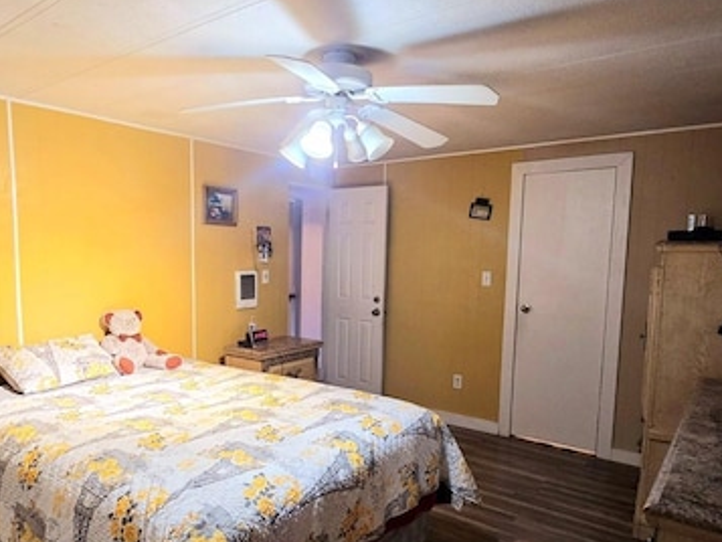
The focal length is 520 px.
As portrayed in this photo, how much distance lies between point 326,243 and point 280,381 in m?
2.38

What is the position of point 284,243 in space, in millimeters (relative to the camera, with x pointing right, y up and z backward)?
(-708, 219, -4584)

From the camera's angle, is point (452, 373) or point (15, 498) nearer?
point (15, 498)

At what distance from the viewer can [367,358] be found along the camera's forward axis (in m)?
4.91

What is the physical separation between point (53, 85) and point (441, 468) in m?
2.71

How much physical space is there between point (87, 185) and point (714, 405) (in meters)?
3.41

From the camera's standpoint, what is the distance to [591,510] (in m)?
3.06

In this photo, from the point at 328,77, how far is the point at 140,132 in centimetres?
197

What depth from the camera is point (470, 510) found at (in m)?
2.99

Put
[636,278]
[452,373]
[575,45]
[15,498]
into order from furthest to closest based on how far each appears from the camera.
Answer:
1. [452,373]
2. [636,278]
3. [575,45]
4. [15,498]

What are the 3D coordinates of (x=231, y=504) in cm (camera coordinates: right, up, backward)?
(-39, -69, -144)

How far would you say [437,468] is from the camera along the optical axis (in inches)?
93.7

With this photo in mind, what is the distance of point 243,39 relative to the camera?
2.05 m

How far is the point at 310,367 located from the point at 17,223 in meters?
2.30

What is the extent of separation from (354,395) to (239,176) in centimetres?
230

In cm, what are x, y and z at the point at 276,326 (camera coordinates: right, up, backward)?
(-78, -51, -451)

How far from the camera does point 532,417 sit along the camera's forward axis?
4137 mm

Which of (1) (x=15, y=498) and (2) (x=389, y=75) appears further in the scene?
(2) (x=389, y=75)

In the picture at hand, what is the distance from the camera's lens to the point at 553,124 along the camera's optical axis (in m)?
3.52

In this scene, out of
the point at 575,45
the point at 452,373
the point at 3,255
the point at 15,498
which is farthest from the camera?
the point at 452,373

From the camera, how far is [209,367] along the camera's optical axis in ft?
10.5

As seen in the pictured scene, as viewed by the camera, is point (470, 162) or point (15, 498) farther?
point (470, 162)

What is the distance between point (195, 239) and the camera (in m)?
3.81
